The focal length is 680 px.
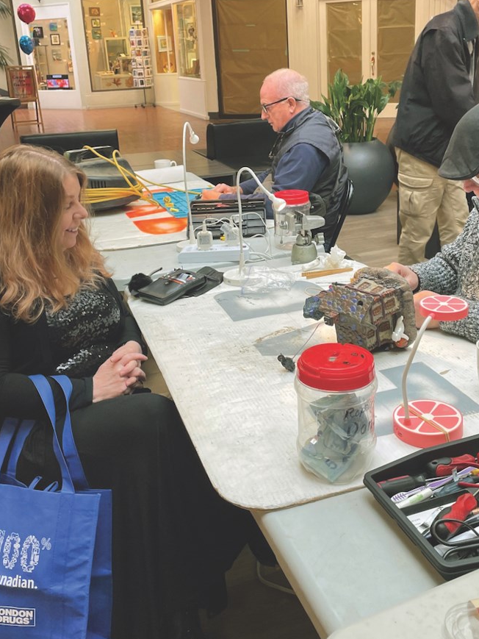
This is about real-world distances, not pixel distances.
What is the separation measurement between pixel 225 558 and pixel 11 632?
51cm

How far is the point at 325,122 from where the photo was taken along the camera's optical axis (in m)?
2.96

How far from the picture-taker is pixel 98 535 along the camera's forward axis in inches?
58.2

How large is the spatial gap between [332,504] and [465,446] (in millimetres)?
250

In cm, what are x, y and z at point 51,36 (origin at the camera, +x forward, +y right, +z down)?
(1491, -422, -634)

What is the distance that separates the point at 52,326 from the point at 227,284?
0.60m

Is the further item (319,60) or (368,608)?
(319,60)

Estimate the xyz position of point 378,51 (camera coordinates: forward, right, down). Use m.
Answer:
(10.13, 2.16, -4.15)

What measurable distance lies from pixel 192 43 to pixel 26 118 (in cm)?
384

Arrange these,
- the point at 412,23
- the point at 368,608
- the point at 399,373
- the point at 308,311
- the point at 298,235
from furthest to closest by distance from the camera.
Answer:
the point at 412,23
the point at 298,235
the point at 308,311
the point at 399,373
the point at 368,608

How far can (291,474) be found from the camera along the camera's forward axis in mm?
1138

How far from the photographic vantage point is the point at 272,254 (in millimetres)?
2257

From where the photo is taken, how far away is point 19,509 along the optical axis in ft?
4.69

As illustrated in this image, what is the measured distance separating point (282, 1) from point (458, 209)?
8149 millimetres

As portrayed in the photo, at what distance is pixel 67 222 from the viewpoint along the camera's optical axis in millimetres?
1709

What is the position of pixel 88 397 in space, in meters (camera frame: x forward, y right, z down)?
(1.59, -0.35, 0.18)

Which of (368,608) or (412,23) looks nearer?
(368,608)

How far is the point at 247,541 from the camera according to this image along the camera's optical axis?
1829mm

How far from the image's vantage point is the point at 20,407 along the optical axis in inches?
59.6

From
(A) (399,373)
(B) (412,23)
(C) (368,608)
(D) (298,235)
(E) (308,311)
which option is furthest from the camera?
(B) (412,23)

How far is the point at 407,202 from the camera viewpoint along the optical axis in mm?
3629

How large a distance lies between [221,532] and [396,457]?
683 millimetres

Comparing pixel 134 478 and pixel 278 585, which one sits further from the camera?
pixel 278 585
